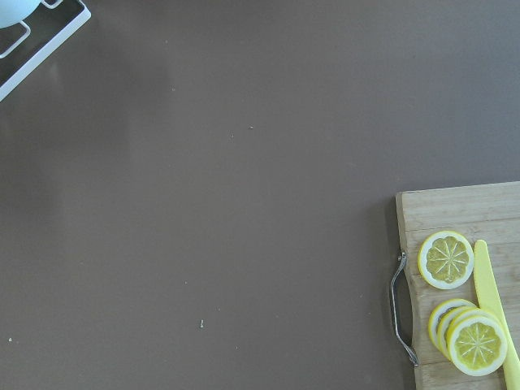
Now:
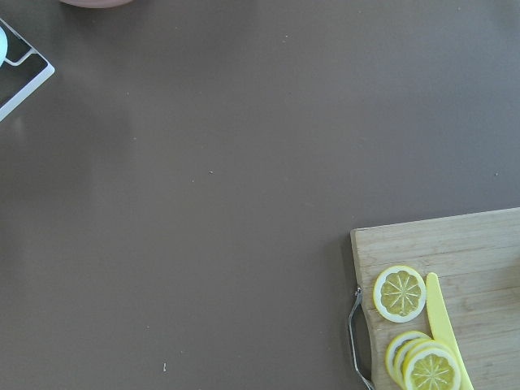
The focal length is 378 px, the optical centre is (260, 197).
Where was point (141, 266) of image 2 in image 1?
[179, 222]
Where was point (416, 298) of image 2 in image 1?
[463, 265]
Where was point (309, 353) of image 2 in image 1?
[348, 316]
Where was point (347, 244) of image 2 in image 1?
[391, 207]
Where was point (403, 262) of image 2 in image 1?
[451, 228]
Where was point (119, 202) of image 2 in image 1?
[156, 156]
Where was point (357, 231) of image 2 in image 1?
[403, 193]
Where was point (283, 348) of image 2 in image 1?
[322, 311]
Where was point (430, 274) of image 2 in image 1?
[478, 241]
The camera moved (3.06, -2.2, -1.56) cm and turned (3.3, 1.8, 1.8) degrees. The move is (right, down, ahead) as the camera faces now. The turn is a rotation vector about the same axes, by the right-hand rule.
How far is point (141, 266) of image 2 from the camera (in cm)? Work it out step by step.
Same point in image 1: (179, 222)
Lens distortion: small
Corrected for the turn = (179, 222) rotated by (-3.3, -1.8, -1.8) degrees = (167, 247)
Shift in x = 167 - 141 = 26 px
Pixels from centre = 167 - 260 = -93 px
Depth = (focal length * move right - pixels from centre * move ahead) / shift = (378 * 3.06 - (-93) * (-1.56)) / 26 = (1156.68 - 145.08) / 26 = 1011.6 / 26 = 38.9 cm
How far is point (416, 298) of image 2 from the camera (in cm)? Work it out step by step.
Same point in image 1: (463, 265)
Lens distortion: small
Corrected for the turn = (463, 265) rotated by (-3.3, -1.8, -1.8) degrees = (453, 280)
Shift in x = 453 - 416 = 37 px
Pixels from centre = 453 - 260 = 193 px
Depth = (focal length * move right - pixels from centre * move ahead) / shift = (378 * 3.06 - 193 * (-1.56)) / 37 = (1156.68 - (-301.08)) / 37 = 1457.76 / 37 = 39.4 cm
